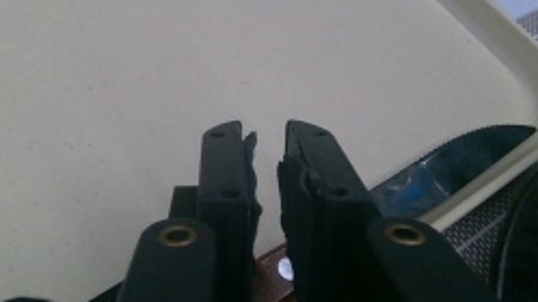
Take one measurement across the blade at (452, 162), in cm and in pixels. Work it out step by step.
True size ≈ 1.4 cm
Edges: (442, 146), (466, 183)
Size in pixels = √((466 - 442)² + (183 - 146)²) = 44 px
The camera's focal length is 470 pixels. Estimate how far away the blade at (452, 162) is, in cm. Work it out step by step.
Depth = focal length × true size / size in pixels = 470 × 1.4 / 44 = 15.0 cm
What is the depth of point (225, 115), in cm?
15.5
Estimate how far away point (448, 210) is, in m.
0.140
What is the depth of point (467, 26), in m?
0.201
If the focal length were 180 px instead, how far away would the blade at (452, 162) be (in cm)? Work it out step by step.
Depth = focal length × true size / size in pixels = 180 × 1.4 / 44 = 5.7 cm
